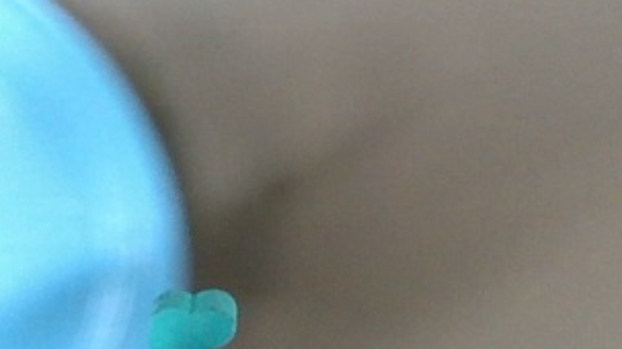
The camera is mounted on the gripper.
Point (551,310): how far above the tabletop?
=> 0.0 inches.
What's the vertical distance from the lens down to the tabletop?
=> 8.9 inches.
